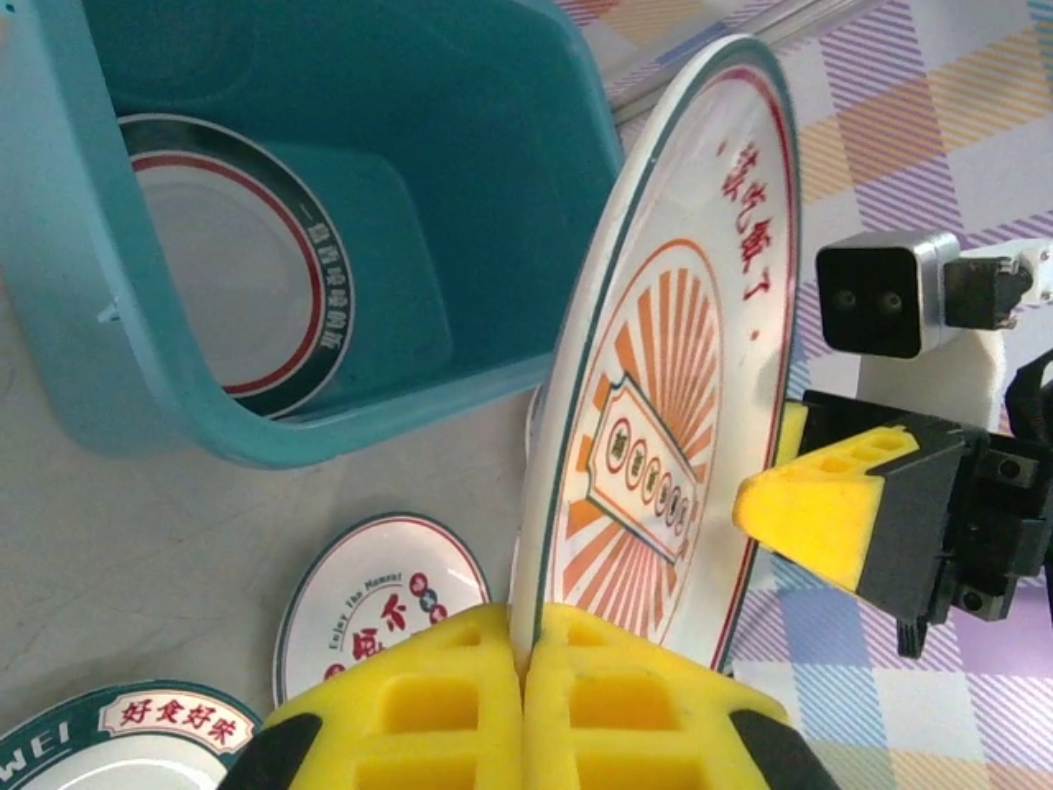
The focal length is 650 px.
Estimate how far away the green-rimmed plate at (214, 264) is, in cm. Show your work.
Actual span ≈ 17.5 cm
Edge pixels: (198, 120), (311, 395)
Span in pixels = √((311 - 198)² + (395 - 120)²) = 297 px
Depth = focal length · actual span / span in pixels = 650 · 17.5 / 297 = 38.3 cm
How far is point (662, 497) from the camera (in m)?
0.160
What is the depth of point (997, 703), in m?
0.637
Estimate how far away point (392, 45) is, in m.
0.371
